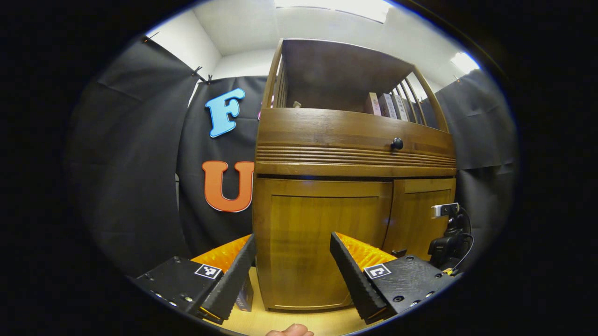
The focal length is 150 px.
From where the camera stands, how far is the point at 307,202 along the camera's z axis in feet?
0.821

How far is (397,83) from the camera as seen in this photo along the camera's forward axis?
1.589 feet

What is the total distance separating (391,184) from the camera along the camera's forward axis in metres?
0.254

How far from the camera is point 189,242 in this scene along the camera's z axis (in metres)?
0.614

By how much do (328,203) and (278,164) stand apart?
0.116 meters

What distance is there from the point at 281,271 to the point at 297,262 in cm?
4.9

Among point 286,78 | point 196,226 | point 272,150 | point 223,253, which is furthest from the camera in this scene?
point 196,226

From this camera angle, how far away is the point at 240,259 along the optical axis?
90 mm

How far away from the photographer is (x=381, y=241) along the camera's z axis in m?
0.255

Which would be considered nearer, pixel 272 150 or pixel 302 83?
pixel 272 150

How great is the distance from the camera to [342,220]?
0.253m

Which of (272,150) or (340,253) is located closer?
(340,253)

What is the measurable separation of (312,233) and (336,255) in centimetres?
14.1

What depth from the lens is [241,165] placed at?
2.240 feet

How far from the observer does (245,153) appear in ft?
2.277

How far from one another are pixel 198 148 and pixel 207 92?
0.424 m

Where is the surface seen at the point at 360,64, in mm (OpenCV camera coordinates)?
(263, -502, 430)

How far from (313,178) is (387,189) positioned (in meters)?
0.151

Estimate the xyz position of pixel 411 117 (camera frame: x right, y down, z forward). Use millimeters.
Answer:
(478, -251, 455)

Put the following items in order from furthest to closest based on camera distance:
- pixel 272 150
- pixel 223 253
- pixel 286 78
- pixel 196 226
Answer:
1. pixel 196 226
2. pixel 286 78
3. pixel 272 150
4. pixel 223 253

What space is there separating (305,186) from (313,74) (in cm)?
58.9

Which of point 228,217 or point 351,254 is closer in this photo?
point 351,254

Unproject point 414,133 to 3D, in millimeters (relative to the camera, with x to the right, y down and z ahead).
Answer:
(270, -96, 261)
